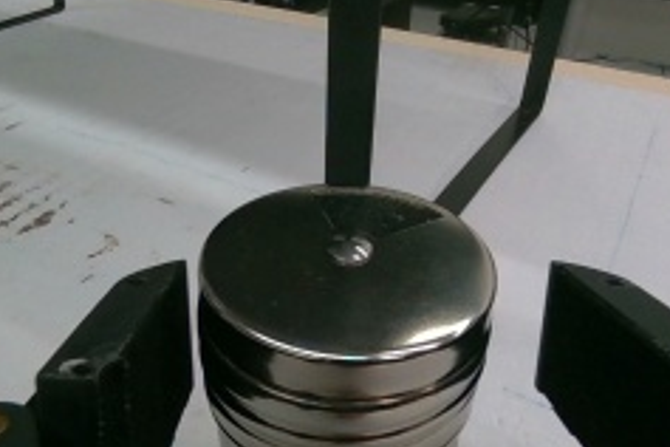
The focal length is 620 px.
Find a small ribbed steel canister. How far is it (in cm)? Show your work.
Position in the image: (346, 273)
Opposite edges: (206, 393), (469, 405)
Span in pixels = sqrt((469 - 206)**2 + (405 - 393)**2) = 263 px
Actual span ~ 3.1 cm
Distance from the camera = focal length * actual span / span in pixels = 620 * 3.1 / 263 = 7.3 cm
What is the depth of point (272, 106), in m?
0.32
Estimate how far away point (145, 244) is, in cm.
22.0
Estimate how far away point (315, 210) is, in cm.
7.9
